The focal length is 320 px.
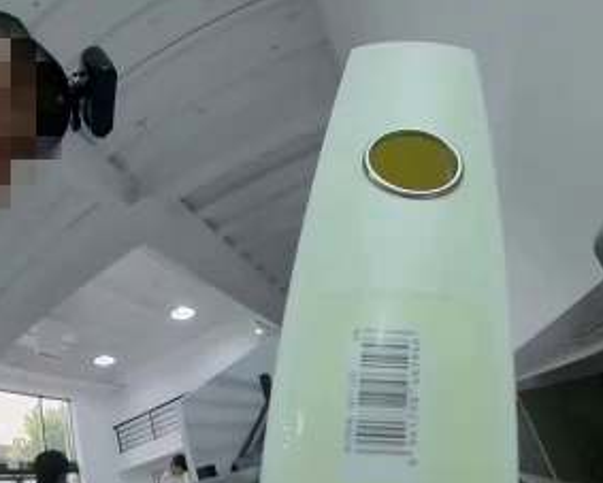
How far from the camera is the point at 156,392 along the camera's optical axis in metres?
6.509

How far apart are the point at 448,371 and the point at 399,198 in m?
0.056

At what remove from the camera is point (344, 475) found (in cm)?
6.5

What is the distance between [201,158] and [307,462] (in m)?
1.998

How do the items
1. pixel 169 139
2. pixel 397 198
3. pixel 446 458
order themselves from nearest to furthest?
pixel 446 458 → pixel 397 198 → pixel 169 139

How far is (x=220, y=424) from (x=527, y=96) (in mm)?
4750

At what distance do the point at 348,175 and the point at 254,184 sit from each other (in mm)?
2251

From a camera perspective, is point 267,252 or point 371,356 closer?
point 371,356

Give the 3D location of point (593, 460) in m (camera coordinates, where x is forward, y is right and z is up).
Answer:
(0.198, 0.307, -0.232)

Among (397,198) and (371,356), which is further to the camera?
(397,198)

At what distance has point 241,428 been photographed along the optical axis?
4.330 meters

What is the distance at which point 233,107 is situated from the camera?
70.37 inches

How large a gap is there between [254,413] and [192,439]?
1677mm

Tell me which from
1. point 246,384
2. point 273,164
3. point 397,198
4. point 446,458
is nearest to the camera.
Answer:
point 446,458

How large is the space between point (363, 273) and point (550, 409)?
0.342 m

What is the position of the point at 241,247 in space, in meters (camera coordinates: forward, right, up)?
(2.785, -0.494, -0.047)

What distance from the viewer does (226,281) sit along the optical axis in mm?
2705

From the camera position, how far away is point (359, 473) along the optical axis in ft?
0.209

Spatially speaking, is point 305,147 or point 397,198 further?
point 305,147

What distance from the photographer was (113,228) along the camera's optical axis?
1936mm

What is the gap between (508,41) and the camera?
11.59 inches

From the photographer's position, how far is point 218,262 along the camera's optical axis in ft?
8.377

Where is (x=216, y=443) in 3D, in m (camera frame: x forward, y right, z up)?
(3.664, -1.213, -2.453)
